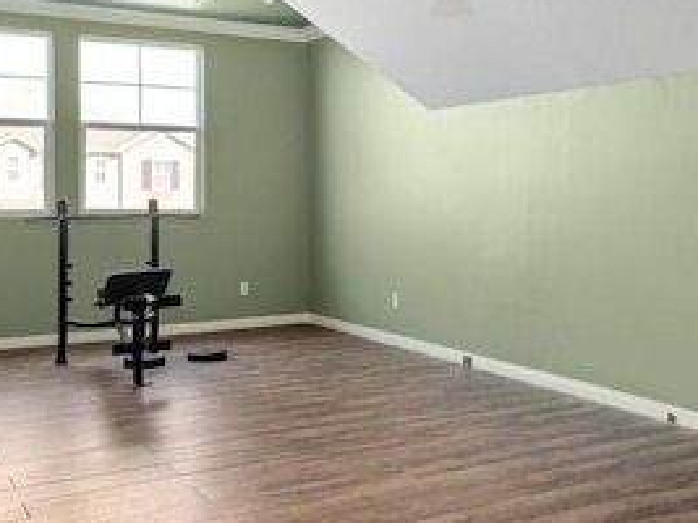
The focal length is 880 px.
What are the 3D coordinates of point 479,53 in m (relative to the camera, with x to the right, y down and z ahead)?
(0.84, -1.33, 5.51)

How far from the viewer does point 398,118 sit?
7.43 m

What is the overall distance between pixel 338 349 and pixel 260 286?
5.30ft

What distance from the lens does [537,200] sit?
5813 mm

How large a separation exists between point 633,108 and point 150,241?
471cm

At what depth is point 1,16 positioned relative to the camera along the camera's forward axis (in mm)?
7611

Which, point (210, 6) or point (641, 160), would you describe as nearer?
point (641, 160)

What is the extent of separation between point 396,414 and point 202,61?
15.0ft

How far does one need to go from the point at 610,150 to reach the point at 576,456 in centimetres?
190

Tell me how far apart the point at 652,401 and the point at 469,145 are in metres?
2.42

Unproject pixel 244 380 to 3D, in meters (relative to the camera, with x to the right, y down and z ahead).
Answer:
(-0.69, 0.81, 6.29)

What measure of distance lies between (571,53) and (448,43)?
92 centimetres

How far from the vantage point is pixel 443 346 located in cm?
690

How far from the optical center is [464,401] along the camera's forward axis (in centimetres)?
547

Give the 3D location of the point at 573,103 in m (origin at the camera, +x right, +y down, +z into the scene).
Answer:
(1.43, -1.00, 5.42)

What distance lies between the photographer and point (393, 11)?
5.40m

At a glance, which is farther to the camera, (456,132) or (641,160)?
(456,132)

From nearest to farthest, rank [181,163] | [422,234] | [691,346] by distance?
1. [691,346]
2. [422,234]
3. [181,163]

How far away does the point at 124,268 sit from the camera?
8.17 metres

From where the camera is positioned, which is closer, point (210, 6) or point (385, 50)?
point (385, 50)

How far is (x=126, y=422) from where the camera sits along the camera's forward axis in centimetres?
520

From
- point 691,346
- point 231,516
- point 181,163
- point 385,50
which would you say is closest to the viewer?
point 231,516

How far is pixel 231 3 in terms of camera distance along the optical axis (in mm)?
7597
